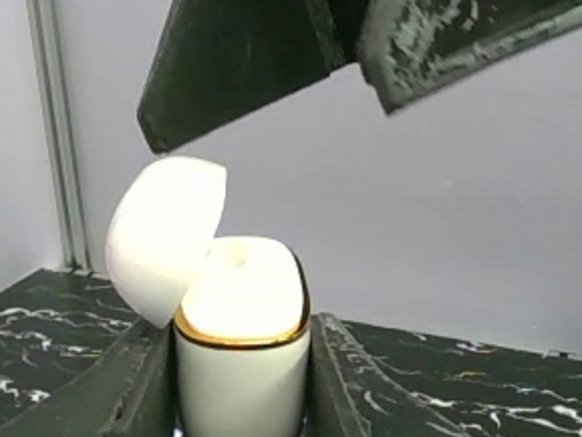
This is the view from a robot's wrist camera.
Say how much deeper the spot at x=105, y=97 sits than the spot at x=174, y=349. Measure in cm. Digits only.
86.8
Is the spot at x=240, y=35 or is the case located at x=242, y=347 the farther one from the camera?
spot at x=240, y=35
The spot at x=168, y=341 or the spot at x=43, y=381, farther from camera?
spot at x=43, y=381
